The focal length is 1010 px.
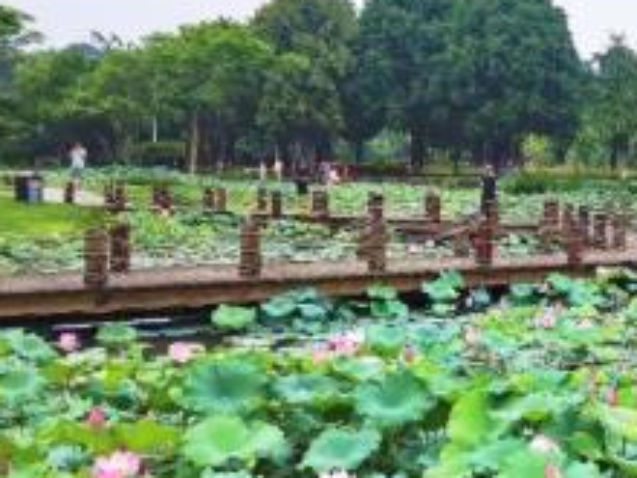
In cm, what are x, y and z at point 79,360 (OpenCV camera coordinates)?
(-112, 60, 528)

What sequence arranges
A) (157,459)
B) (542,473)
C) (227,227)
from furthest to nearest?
(227,227), (157,459), (542,473)

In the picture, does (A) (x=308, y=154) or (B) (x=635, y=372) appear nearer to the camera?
(B) (x=635, y=372)

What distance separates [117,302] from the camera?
9.85 m

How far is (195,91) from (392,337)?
119 feet

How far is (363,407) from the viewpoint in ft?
11.2

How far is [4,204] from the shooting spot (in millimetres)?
22666

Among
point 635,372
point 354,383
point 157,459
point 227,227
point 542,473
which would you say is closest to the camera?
point 542,473

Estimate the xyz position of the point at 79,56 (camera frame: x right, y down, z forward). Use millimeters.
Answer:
(-10808, -8526, 52598)

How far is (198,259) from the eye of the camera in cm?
1351

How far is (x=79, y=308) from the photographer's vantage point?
383 inches

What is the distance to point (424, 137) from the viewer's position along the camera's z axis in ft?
162

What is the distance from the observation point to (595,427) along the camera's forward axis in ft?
9.92

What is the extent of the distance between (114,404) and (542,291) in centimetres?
728

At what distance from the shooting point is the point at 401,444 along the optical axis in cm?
338

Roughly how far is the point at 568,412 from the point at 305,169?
43.5 m

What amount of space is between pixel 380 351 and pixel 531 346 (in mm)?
1454

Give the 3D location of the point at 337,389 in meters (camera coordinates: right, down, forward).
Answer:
(0.08, 0.57, 3.85)

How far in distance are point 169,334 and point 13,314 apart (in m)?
1.28

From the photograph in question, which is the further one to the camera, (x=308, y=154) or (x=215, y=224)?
(x=308, y=154)

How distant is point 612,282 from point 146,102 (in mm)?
34418

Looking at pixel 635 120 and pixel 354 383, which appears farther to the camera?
pixel 635 120

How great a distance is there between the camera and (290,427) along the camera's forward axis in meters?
3.66
